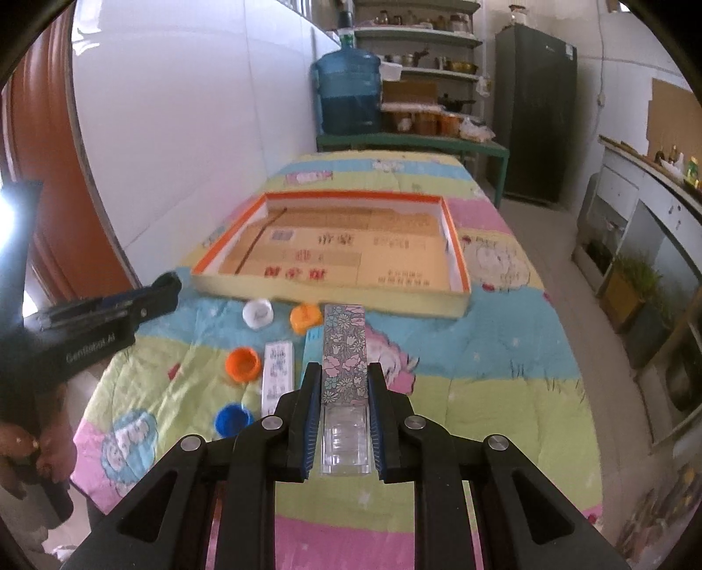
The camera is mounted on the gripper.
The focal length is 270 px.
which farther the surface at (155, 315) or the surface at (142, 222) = the surface at (142, 222)
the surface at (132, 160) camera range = 22.9 cm
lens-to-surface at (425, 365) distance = 21.2 cm
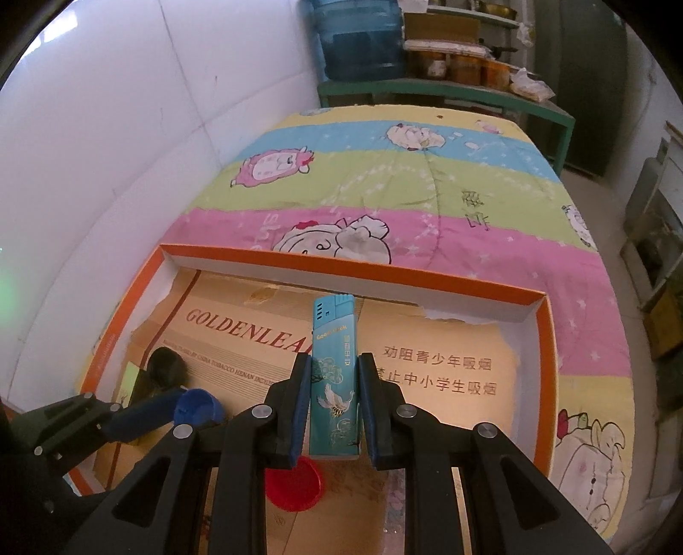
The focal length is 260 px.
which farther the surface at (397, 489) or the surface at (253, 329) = the surface at (253, 329)
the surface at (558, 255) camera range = 16.7 cm
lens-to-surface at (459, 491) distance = 8.7 cm
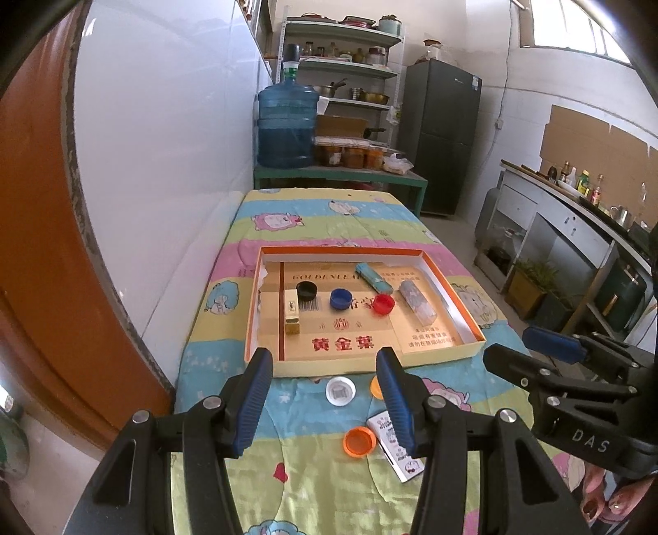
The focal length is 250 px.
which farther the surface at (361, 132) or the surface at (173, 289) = the surface at (361, 132)
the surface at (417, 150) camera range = 175.9 cm
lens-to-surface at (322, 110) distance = 116.3 cm
